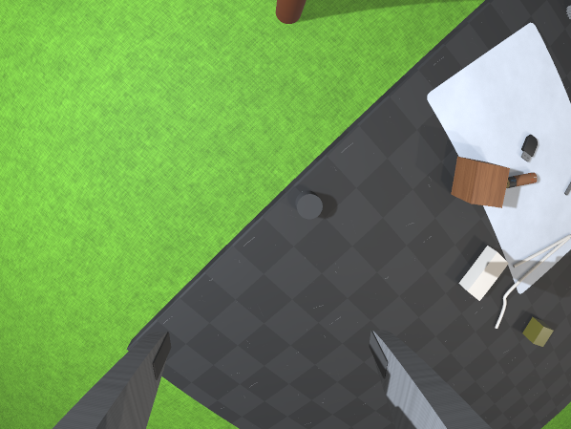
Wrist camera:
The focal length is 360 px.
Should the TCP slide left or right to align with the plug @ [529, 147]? Right.
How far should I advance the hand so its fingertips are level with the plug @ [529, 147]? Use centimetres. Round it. Approximately 26 cm.
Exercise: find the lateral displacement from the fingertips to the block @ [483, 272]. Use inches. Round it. Right: 11 in.
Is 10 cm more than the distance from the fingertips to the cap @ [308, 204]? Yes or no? No.
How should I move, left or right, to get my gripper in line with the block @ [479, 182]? Right.
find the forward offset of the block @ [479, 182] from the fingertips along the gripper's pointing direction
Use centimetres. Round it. Approximately 22 cm.
